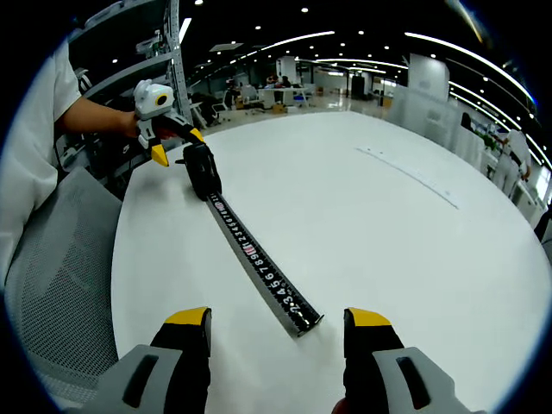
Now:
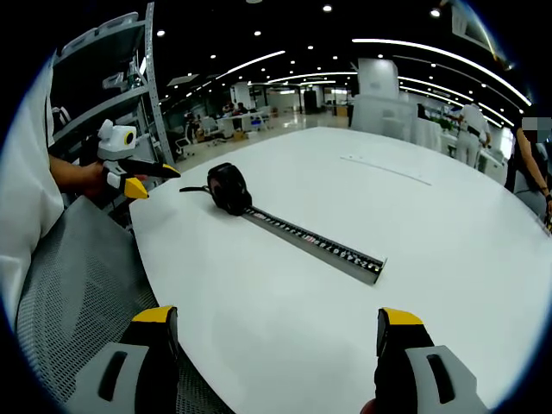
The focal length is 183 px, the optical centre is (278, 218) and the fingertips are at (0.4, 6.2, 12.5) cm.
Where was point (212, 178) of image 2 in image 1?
[185, 156]
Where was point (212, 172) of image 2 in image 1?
[186, 150]
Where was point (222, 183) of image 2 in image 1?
[189, 163]
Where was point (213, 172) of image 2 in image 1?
[187, 151]
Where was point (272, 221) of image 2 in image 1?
[227, 215]
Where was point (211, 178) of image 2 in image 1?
[185, 156]
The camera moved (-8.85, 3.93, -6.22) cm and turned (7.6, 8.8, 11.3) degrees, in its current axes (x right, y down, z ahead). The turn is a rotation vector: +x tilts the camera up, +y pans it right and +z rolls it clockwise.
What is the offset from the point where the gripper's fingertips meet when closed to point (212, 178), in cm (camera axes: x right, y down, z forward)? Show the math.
Same point in image 1: (185, 156)
Lens distortion: too large to triangulate
Depth ≈ 31.4 cm
Right of the camera ≈ -12.0 cm
Down from the camera ≈ -7.4 cm
From the fingertips = (right, down, depth) - fingertips = (-12.0, -7.4, 31.4) - (0.4, 6.2, 12.5) = (-12.4, -13.6, 18.9) cm
Would closing now pinch that exact spot? no
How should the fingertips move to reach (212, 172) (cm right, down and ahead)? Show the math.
Same point in image 1: (186, 150)
Lens distortion: too large to triangulate
Depth ≈ 30.9 cm
Right of the camera ≈ -11.9 cm
Down from the camera ≈ -8.3 cm
From the fingertips = (right, down, depth) - fingertips = (-11.9, -8.3, 30.9) - (0.4, 6.2, 12.5) = (-12.3, -14.5, 18.4) cm
Would closing now pinch that exact spot? no
